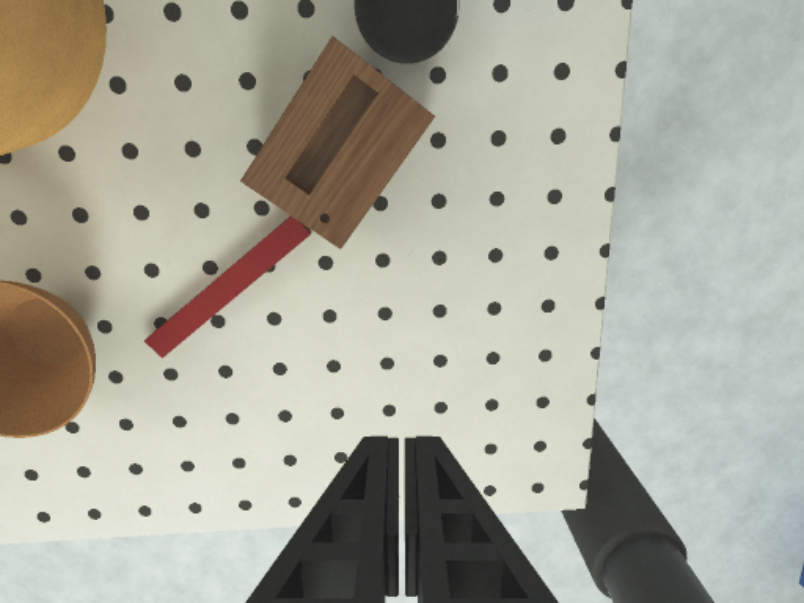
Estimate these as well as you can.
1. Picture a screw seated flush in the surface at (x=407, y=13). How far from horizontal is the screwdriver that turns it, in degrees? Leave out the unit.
90
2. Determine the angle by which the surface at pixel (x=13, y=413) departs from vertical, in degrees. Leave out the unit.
24
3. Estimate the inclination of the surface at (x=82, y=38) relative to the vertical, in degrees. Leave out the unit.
5
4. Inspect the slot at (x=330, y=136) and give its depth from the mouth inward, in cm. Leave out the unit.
1.4
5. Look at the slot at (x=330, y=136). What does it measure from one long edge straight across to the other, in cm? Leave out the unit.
1.8
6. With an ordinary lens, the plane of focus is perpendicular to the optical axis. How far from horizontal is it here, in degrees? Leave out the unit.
19
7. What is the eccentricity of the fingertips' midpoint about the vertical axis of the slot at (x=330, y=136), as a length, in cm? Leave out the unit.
5.1
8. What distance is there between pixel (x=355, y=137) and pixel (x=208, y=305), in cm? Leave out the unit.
17.9
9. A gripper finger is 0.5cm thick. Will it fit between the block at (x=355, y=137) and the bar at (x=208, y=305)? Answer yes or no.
yes
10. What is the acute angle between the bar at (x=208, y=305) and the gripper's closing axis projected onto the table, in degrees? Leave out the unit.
39
